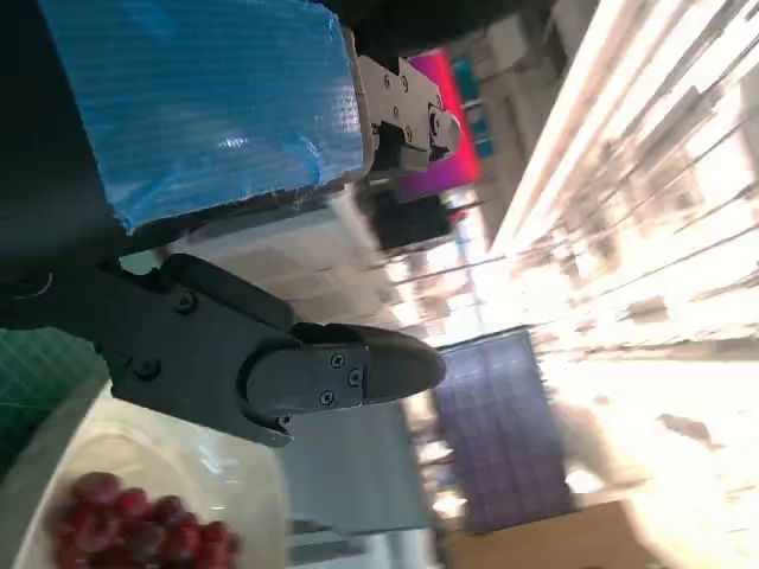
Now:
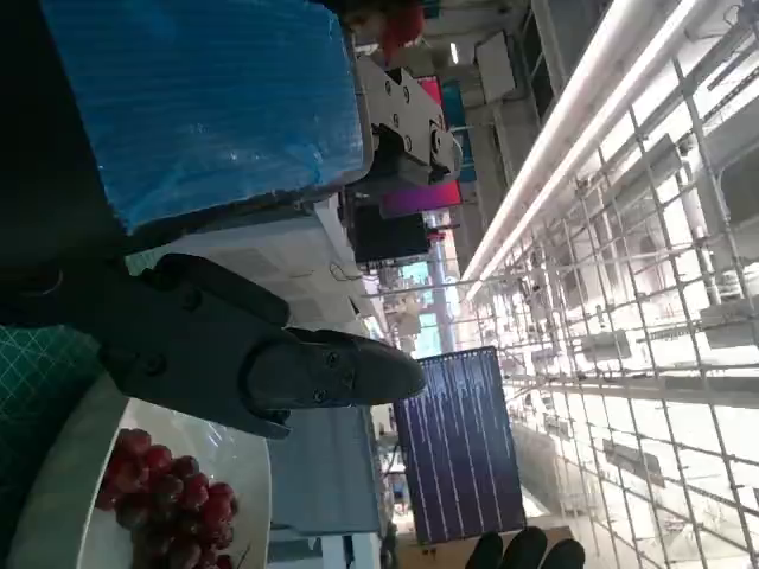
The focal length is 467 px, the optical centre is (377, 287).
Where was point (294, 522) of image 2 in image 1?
[333, 522]
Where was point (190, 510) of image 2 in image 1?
[175, 561]
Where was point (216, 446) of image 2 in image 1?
[213, 472]
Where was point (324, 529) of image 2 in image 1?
[365, 528]
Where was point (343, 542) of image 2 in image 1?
[385, 540]
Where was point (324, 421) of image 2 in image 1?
[356, 418]
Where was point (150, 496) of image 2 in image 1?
[123, 552]
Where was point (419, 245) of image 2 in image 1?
[442, 227]
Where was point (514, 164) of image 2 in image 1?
[532, 133]
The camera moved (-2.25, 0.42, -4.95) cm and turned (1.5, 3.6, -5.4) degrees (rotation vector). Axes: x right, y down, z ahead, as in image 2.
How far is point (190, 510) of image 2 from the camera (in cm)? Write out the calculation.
Same point in image 1: (175, 561)
Lens distortion: small
Corrected for the turn = (175, 561) rotated by (-1.5, -3.6, 5.4) degrees = (109, 564)
Shift in x = 109 - 190 = -81 px
Pixels from centre = 109 - 377 = -268 px
Depth = (focal length * move right - pixels from centre * move ahead) / shift = (467 * (-2.25) - (-268) * (-4.95)) / (-81) = (-1050.75 - 1326.6) / (-81) = -2377.35 / (-81) = 29.3 cm
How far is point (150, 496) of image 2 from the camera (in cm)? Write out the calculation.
Same point in image 1: (123, 552)
Lens distortion: small
Corrected for the turn = (123, 552) rotated by (-1.5, -3.6, 5.4) degrees = (53, 551)
Shift in x = 53 - 150 = -97 px
Pixels from centre = 53 - 377 = -324 px
Depth = (focal length * move right - pixels from centre * move ahead) / shift = (467 * (-2.25) - (-324) * (-4.95)) / (-97) = (-1050.75 - 1603.8) / (-97) = -2654.55 / (-97) = 27.4 cm
